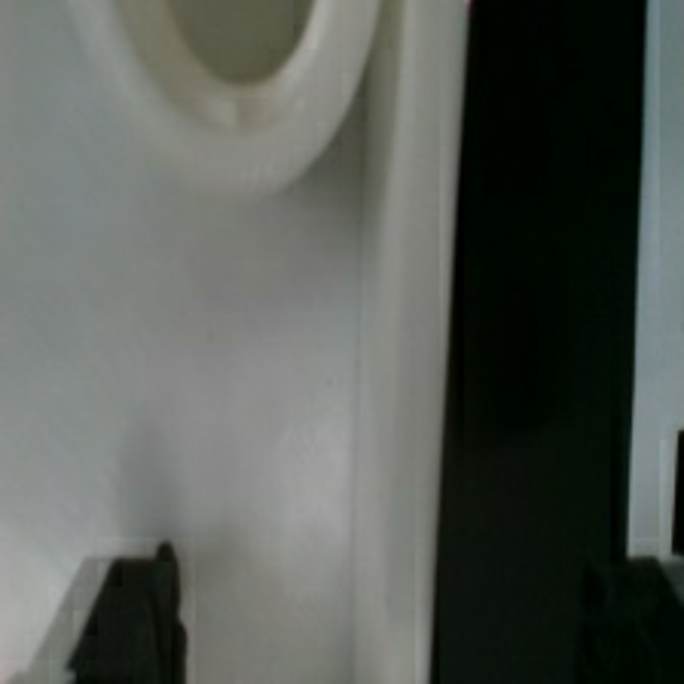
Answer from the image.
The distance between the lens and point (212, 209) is 3.3 inches.
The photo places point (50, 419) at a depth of 3.4 inches.
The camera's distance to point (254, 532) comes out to 3.8 inches.
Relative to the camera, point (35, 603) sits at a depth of 3.6 inches.
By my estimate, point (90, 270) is 3.3 inches from the camera.
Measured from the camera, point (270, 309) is 3.5 inches away.
